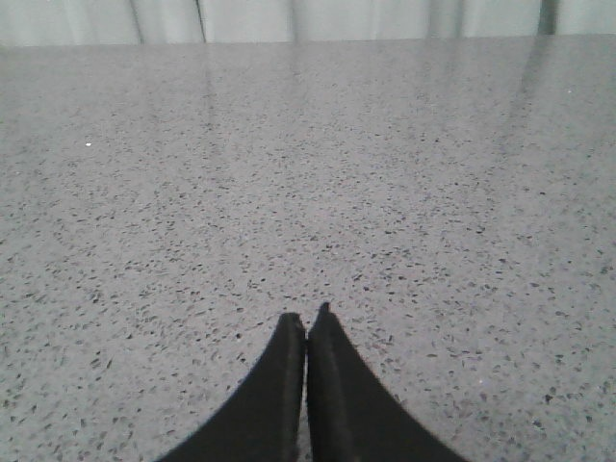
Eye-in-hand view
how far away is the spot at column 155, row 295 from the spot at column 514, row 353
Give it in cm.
14.4 cm

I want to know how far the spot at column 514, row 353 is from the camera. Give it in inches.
6.9 in

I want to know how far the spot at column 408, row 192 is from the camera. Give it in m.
0.272 m

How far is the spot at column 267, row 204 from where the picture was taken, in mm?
262 mm

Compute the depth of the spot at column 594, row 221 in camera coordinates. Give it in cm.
24.6 cm

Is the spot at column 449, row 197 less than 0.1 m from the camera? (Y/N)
N

